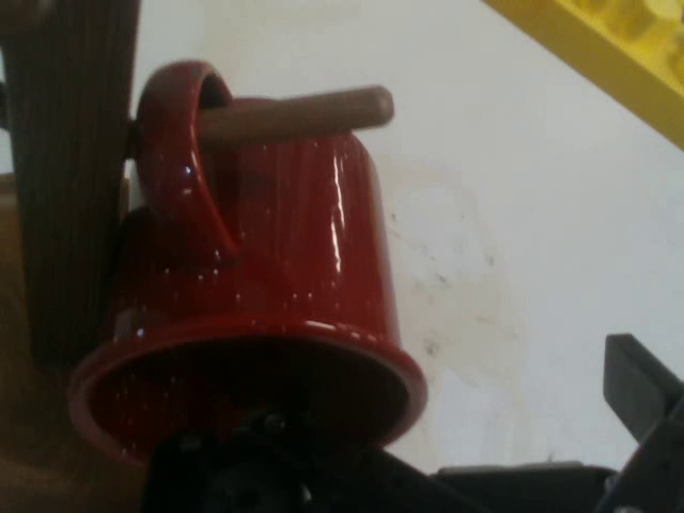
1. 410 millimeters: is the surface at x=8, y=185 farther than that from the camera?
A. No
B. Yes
A
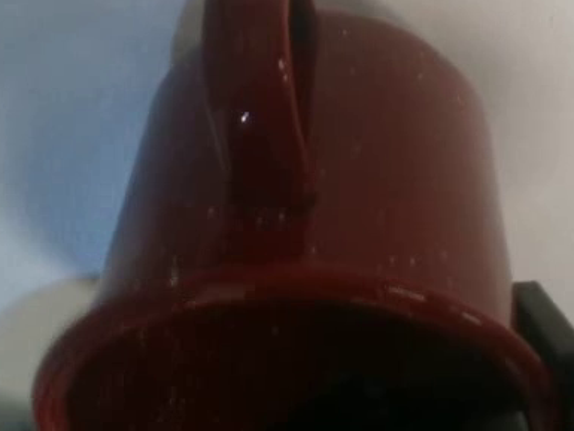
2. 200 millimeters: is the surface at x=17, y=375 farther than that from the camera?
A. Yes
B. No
A
